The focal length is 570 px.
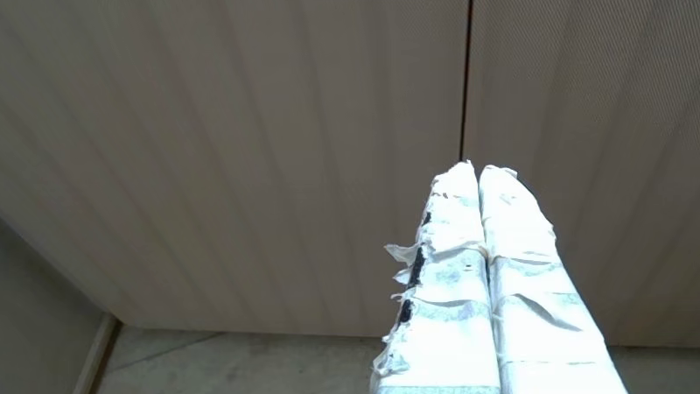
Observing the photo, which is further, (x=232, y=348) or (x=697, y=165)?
(x=232, y=348)

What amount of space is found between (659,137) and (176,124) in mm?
344

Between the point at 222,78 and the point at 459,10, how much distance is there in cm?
16.1

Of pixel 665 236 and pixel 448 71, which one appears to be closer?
pixel 448 71

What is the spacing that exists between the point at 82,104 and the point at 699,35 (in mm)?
405

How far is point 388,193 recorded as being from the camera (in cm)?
47.0

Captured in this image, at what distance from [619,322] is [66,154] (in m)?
0.574

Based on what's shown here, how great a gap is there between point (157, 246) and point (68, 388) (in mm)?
281

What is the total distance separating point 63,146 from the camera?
1.549 feet

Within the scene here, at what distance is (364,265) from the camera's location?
573mm

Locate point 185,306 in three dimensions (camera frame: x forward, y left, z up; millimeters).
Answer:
(697, 189, -129)

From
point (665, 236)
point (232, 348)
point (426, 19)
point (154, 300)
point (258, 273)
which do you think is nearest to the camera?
point (426, 19)

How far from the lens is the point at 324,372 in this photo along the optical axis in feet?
2.464

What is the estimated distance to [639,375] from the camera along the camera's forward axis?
2.275 ft

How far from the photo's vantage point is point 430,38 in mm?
340

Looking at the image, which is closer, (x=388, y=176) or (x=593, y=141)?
(x=593, y=141)

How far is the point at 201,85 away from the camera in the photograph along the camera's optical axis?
1.307ft

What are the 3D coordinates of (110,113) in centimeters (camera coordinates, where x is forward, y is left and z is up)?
(43.4, 16.7, 5.9)

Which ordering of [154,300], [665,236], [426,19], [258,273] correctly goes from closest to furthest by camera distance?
[426,19], [665,236], [258,273], [154,300]

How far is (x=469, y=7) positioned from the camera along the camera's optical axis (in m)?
0.321

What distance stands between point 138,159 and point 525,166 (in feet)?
0.987

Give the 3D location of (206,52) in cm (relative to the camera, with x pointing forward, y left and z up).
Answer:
(37.5, 8.8, 8.9)

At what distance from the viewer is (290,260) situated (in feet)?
1.899
